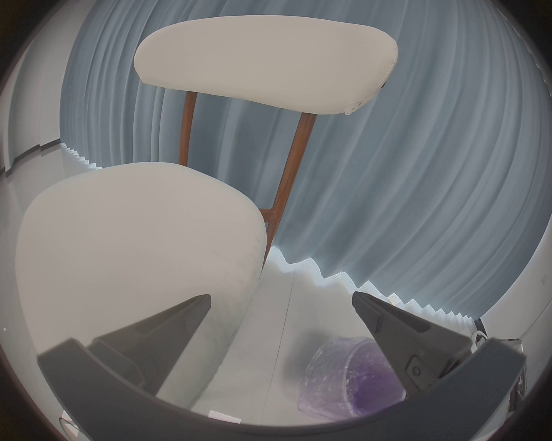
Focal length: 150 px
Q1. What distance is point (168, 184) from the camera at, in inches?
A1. 8.8 inches.

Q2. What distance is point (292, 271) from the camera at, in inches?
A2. 29.8 inches.

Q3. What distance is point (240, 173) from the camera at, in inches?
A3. 20.7 inches.

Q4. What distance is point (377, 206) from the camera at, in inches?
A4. 18.3 inches.

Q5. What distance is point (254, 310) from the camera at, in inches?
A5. 20.8 inches.

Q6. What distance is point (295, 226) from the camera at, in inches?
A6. 23.7 inches.

